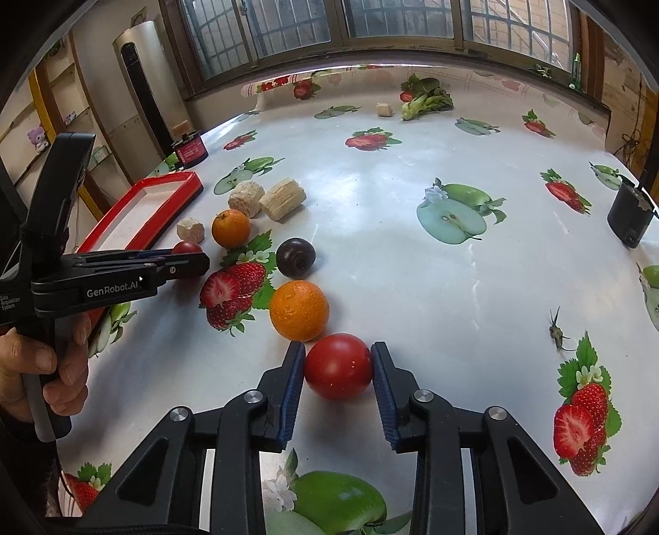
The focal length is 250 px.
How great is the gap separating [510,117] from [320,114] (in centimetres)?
38.9

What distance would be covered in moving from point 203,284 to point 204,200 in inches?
6.03

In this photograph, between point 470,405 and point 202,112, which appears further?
point 202,112

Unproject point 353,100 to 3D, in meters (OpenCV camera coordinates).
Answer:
(0.037, -0.400, 0.447)

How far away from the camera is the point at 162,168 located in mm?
392

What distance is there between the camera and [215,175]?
325 mm

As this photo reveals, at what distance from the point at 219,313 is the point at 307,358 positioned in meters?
0.093

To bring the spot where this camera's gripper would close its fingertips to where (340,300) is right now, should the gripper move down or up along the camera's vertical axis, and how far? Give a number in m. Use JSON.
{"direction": "up", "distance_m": 0.026}

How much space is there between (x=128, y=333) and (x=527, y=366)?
30.8 cm

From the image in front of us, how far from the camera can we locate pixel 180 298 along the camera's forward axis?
186 mm

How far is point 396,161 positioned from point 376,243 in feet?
0.433

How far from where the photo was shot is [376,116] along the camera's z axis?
368 mm

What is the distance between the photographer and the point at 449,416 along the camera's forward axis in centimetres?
6.4

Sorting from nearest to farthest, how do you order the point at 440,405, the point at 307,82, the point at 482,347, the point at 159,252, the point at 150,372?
the point at 440,405 < the point at 482,347 < the point at 150,372 < the point at 159,252 < the point at 307,82

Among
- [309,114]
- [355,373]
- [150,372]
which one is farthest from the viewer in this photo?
[309,114]

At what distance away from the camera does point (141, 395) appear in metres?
0.135

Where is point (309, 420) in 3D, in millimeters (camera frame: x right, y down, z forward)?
(-14, 72, 119)

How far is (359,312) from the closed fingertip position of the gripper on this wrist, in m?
0.033

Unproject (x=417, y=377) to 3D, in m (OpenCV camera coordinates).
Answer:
(0.043, 0.050, 0.123)

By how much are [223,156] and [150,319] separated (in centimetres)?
32.2

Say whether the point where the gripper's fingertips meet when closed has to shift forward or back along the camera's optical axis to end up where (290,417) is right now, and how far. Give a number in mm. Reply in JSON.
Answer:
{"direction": "back", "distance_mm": 52}

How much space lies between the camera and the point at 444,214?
19.3 cm

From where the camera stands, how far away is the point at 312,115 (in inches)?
16.79

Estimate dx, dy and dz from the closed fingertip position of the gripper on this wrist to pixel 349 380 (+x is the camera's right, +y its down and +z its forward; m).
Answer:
(0.005, 0.004, -0.029)

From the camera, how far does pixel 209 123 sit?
1588 millimetres

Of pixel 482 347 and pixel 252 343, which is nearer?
pixel 482 347

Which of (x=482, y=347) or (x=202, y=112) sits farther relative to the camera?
(x=202, y=112)
